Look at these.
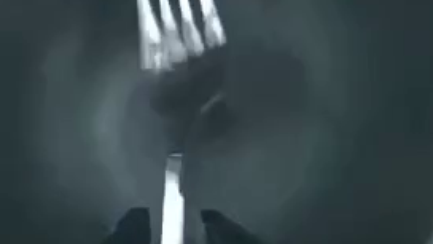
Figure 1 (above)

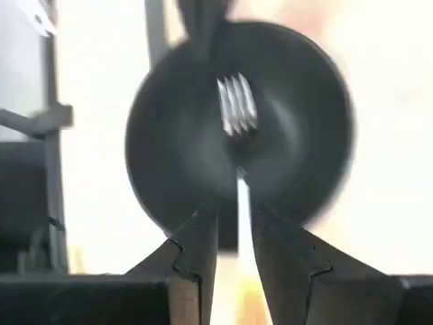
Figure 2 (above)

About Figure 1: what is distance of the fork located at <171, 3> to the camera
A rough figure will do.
18 cm
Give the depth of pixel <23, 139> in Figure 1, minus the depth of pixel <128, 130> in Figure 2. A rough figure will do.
-4 cm
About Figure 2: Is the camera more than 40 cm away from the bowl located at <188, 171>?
no
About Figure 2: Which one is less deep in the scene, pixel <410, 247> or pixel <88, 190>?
pixel <410, 247>
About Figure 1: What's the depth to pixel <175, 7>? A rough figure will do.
18 cm
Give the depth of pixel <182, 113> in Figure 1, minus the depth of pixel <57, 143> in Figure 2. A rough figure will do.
-15 cm
